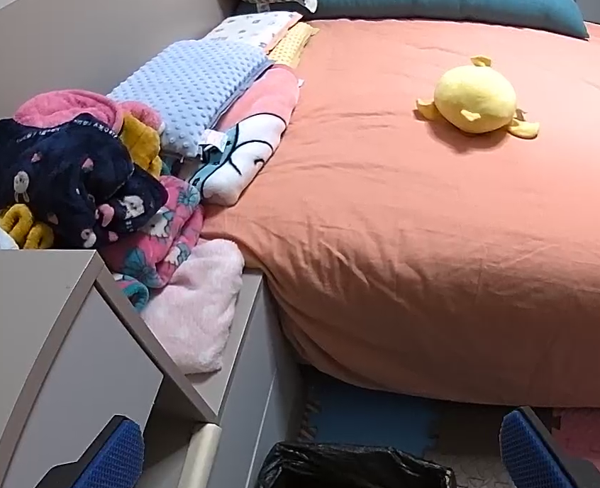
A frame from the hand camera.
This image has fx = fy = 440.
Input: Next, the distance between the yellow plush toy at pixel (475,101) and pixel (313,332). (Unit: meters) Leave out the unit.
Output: 0.573
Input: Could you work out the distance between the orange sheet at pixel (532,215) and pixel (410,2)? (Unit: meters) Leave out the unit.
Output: 1.192
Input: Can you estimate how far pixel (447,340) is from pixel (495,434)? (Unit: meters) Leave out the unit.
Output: 0.333
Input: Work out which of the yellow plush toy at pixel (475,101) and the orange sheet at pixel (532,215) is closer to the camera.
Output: orange sheet
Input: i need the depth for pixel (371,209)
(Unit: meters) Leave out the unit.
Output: 0.747
